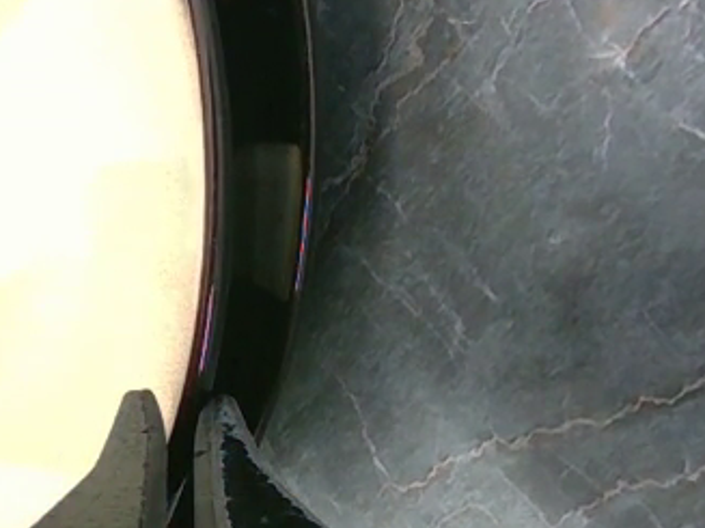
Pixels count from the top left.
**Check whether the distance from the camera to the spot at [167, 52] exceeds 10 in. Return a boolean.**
False

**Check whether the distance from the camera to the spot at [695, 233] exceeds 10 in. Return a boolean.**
False

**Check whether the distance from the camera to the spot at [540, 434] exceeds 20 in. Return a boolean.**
False

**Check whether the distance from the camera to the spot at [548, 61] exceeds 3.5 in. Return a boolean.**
True

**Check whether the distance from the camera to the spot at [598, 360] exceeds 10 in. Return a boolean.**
False

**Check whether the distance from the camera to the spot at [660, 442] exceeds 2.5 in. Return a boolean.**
True

